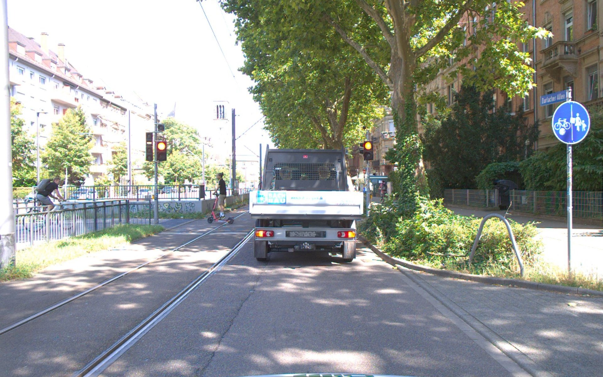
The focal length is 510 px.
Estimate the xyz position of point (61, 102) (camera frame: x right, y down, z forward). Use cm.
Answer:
(-3264, -1050, 6764)

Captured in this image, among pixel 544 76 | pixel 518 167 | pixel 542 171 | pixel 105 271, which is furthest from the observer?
pixel 544 76

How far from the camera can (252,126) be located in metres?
38.8

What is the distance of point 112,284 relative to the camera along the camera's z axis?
7.93 meters

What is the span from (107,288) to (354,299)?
3.74m

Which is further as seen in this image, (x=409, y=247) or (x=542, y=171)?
(x=542, y=171)

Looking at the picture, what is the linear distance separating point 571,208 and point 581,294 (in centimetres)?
1184

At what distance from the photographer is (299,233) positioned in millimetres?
9623

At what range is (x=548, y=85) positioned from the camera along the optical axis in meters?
30.9

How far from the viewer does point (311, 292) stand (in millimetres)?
7387

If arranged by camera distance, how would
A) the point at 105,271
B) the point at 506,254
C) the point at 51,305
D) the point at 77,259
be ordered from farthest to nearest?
the point at 77,259 > the point at 105,271 > the point at 506,254 > the point at 51,305

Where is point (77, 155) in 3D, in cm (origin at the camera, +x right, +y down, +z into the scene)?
(-2226, -274, 4925)

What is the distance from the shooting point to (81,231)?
13.6 meters

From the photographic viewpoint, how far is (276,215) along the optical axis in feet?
30.2

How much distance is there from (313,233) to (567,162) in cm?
1176

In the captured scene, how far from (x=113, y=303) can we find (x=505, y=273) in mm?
5805

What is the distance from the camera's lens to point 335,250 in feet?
34.3

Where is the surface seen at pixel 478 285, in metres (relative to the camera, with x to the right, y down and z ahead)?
(2.56, 1.41, 7.53)

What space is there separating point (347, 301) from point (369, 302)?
11.6 inches

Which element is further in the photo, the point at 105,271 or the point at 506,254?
the point at 105,271

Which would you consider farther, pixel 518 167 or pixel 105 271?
pixel 518 167

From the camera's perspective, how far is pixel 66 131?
48.0 meters

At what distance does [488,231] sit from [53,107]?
68405 millimetres
